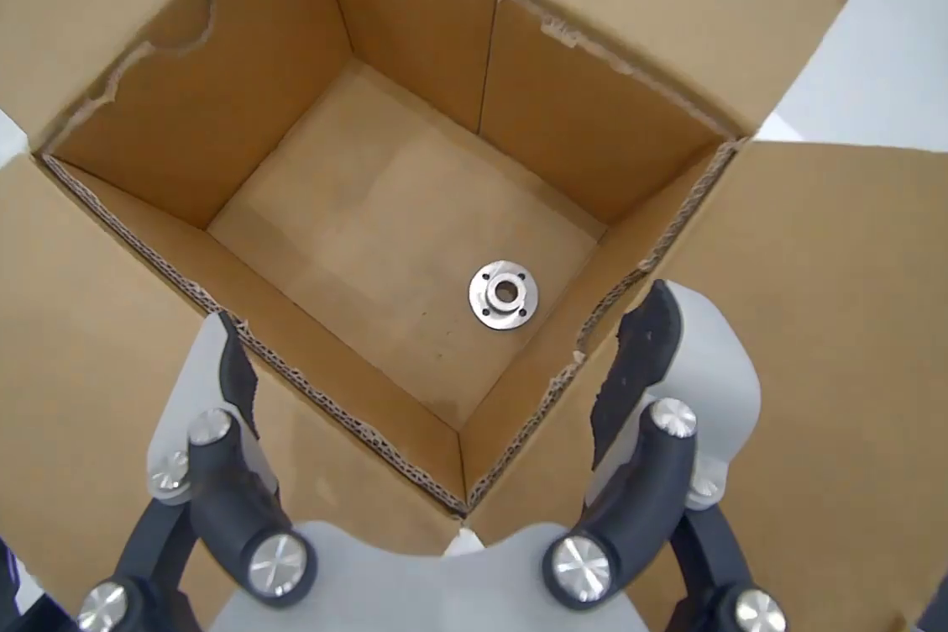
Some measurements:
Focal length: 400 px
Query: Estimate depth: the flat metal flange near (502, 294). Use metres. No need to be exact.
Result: 0.34 m
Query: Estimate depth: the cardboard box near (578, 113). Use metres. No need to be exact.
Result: 0.25 m
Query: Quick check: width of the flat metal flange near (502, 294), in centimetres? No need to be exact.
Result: 6 cm
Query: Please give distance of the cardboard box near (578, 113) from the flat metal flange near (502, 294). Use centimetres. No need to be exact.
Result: 15 cm
